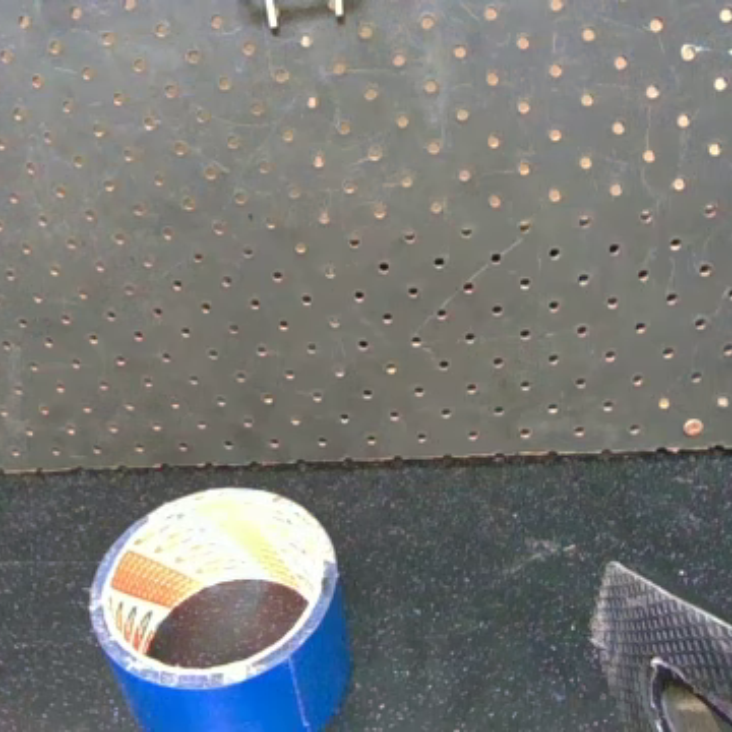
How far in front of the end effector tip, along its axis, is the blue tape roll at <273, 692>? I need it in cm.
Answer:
6.2 centimetres.
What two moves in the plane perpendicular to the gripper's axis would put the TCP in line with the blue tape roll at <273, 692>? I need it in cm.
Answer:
0.6 centimetres left; 11.3 centimetres down.
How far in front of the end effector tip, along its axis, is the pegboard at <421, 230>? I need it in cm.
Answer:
22.3 centimetres.
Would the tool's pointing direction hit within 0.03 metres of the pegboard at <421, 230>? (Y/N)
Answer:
N.
